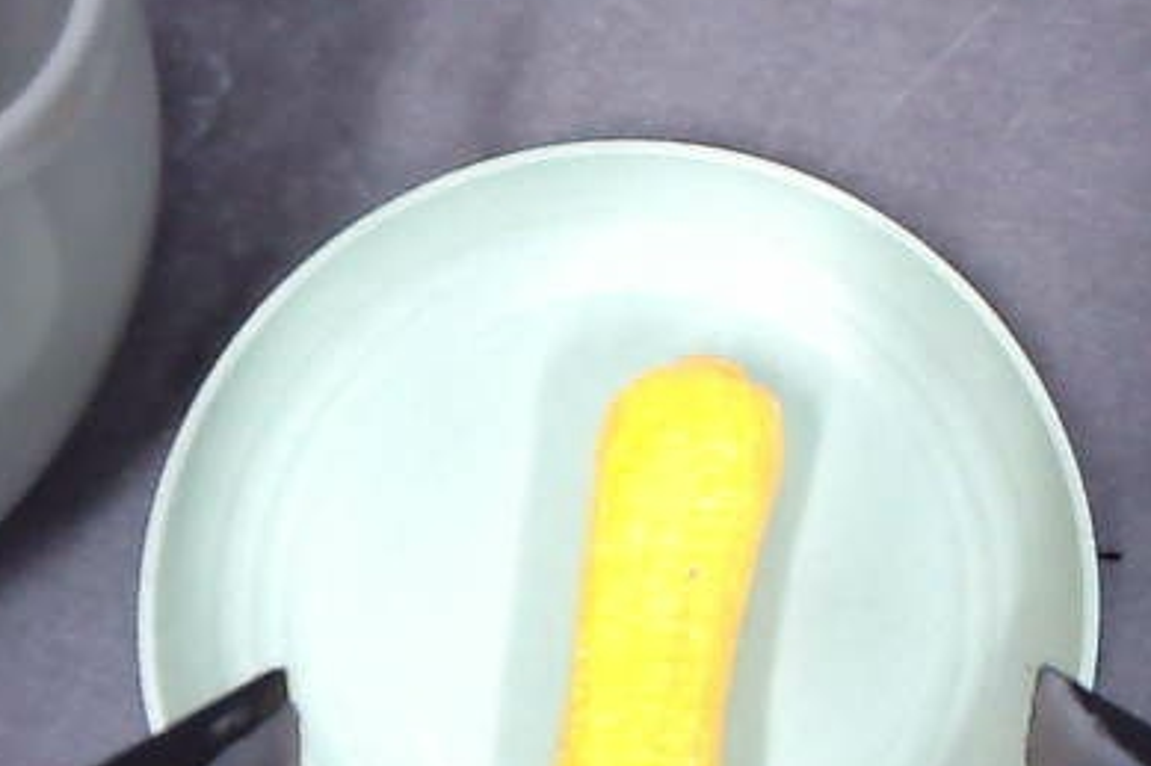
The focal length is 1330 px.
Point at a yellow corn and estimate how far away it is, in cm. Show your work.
Location: (661, 672)
Opposite edges: (570, 681), (727, 709)
Span in the image = √((727 − 570)² + (709 − 681)²) = 159 px
Actual span ≈ 3.2 cm
Depth = focal length × actual span ÷ span in the image = 1330 × 3.2 ÷ 159 = 26.8 cm
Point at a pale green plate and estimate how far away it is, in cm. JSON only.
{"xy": [347, 451], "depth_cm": 30.9}
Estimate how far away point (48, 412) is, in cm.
27.9
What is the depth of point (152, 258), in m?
0.331
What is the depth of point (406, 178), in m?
0.335
